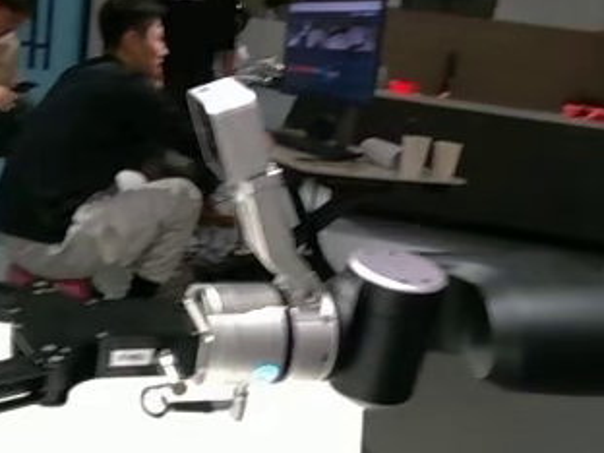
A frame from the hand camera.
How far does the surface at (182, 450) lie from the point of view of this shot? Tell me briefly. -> Depth: 62.0 centimetres.
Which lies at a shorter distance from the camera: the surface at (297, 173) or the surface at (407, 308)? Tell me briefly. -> That's the surface at (407, 308).
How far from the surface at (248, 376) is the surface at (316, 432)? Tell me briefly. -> Looks like 29.6 centimetres.
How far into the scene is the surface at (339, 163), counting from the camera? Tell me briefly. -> Close to 264.7 centimetres.
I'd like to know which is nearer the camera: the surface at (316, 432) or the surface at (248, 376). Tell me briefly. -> The surface at (248, 376), by the look of it.
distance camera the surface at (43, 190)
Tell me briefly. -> 209.4 centimetres or so.
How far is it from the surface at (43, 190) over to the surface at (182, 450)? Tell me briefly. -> Close to 162.9 centimetres.
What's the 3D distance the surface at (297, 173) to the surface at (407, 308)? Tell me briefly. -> About 208.9 centimetres, straight-line.
